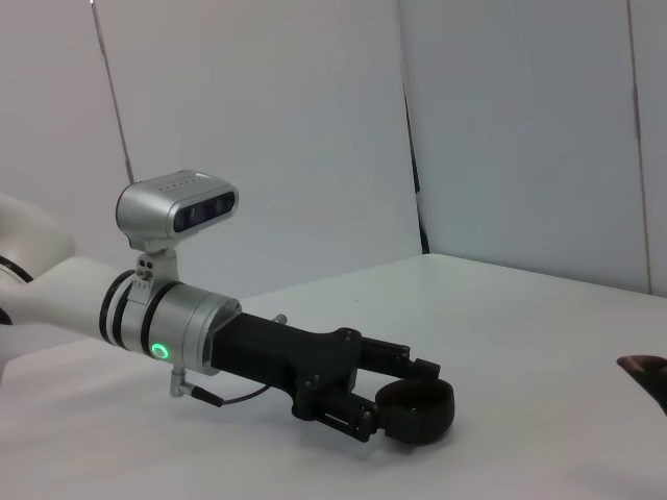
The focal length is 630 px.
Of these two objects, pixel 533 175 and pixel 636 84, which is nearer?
pixel 636 84

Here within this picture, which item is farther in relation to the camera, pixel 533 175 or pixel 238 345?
pixel 533 175

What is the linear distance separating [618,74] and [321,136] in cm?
40.3

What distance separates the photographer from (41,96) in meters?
0.74

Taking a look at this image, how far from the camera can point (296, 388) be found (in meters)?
0.41

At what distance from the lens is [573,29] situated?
638 millimetres

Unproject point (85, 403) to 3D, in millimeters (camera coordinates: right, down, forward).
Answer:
(-231, 138, 578)

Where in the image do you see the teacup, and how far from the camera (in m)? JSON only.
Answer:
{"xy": [416, 409], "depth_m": 0.404}

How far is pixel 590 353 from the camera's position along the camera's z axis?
514 mm

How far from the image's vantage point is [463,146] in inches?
33.31

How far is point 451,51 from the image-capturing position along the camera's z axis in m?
0.82

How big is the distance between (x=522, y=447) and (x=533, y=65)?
1.506ft

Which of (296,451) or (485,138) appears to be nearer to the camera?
(296,451)

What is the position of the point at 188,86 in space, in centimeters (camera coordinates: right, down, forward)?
(-19.2, -20.8, 80.1)

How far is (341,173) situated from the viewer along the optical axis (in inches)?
35.64

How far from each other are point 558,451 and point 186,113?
61.2 cm

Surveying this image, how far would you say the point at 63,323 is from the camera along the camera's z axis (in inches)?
18.05

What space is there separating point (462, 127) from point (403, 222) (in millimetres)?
183
